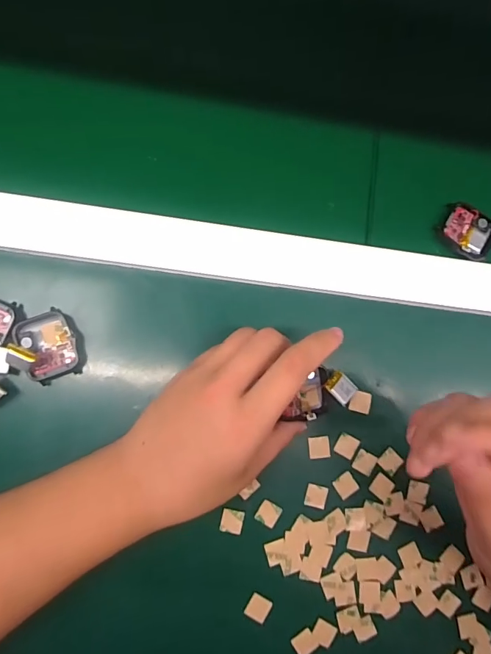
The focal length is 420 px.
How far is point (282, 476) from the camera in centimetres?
31.2

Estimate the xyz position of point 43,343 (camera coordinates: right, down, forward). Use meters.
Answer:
(-0.141, 0.012, 0.296)

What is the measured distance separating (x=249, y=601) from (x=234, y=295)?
41.6 cm

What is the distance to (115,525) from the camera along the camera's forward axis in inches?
9.56

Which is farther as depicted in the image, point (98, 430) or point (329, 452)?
point (329, 452)

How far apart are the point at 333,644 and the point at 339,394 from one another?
18.1 centimetres

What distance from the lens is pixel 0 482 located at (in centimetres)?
28.2

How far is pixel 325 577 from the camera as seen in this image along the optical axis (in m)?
0.309

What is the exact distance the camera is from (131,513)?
0.243 meters

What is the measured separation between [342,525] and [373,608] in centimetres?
6.4

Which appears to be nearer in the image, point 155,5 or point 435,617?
point 435,617

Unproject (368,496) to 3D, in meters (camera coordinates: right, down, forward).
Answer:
(0.092, 0.127, 0.318)

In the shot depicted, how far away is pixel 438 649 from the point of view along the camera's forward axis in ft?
1.035

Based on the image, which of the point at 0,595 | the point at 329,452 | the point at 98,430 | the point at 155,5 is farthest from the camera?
the point at 155,5

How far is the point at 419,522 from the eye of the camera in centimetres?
32.0

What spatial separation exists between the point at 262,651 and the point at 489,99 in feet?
3.225

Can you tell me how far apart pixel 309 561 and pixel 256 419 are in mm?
145

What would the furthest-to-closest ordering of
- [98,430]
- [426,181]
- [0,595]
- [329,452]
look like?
[426,181] > [329,452] > [98,430] > [0,595]

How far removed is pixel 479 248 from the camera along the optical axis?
0.341 meters

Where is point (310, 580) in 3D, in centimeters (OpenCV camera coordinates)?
(4.7, 18.4, 30.8)

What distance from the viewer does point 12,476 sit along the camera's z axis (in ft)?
0.924

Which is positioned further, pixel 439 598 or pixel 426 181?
pixel 426 181

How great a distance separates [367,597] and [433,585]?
0.051m
